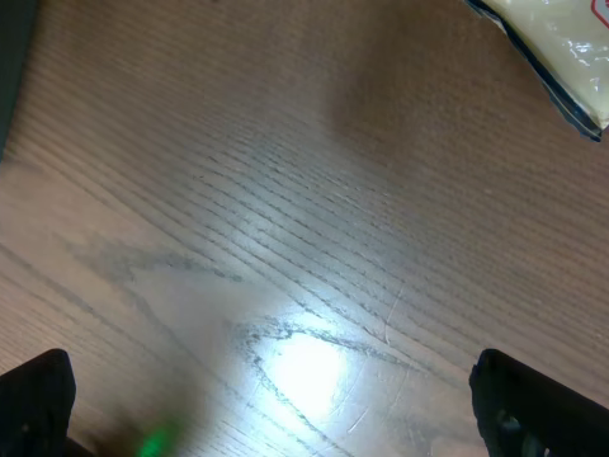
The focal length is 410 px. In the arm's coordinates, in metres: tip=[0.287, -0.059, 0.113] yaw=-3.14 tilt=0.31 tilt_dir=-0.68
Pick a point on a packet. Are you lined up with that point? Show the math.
Packet: at (593, 43)
Spot straight below the gripper: (325, 233)
Gap right in the image ~ 0.088 m
Gap up in the image ~ 0.083 m
Image right, in the arm's axes = (cos(yaw), sin(yaw)) = (cos(-3.14), sin(-3.14)) = (-1.000, -0.002)
Image up, in the arm's axes = (-sin(yaw), cos(yaw)) = (0.002, -1.000)
Move = gap right * image right + gap up * image up = 0.088 * (-1.000, -0.002) + 0.083 * (0.002, -1.000) = (-0.088, -0.083) m
Goal = tip + move = (0.287, -0.059) + (-0.088, -0.083) = (0.199, -0.142) m
Distance to move = sqrt((-0.088)**2 + (-0.083)**2) = 0.121 m
Lined up (within 0.02 m)? 0.121 >= 0.02, so no
